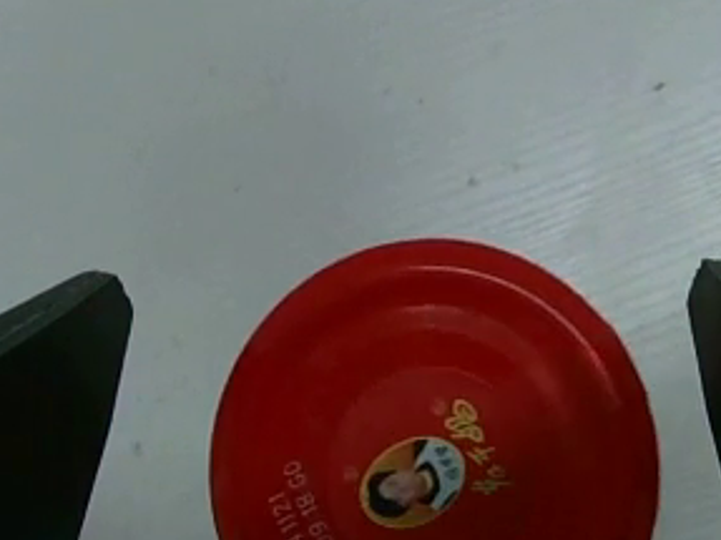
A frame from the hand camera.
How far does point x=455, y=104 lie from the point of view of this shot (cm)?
28.9 cm
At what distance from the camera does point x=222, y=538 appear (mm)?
149 mm
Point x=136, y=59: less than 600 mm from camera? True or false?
true
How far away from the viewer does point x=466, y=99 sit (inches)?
11.4 in
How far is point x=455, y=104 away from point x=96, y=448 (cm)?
17.5 cm
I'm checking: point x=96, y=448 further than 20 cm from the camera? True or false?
false
